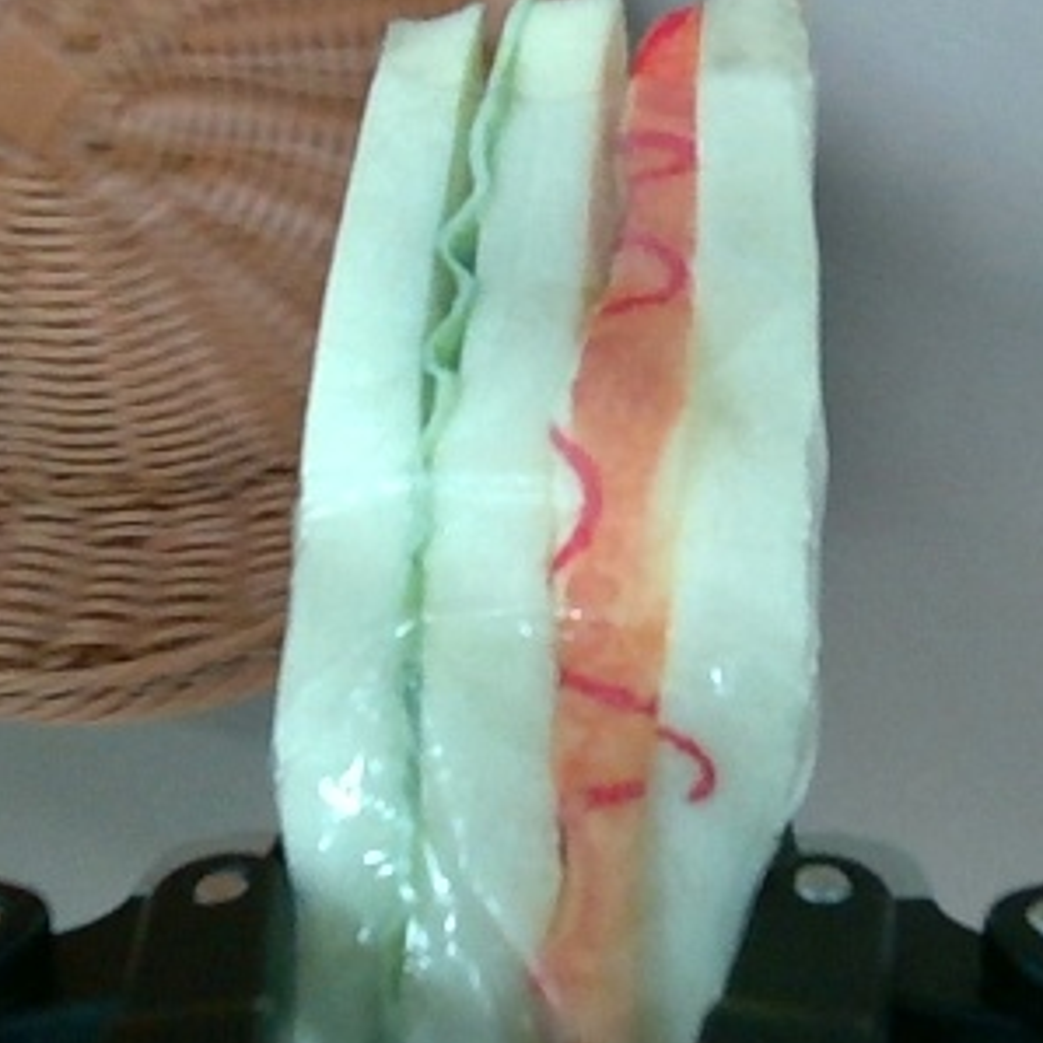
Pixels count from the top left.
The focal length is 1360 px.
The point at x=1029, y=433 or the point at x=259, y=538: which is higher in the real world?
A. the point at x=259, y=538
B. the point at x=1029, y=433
A.

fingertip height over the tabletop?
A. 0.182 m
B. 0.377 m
A.

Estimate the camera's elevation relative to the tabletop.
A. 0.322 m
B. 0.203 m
A.

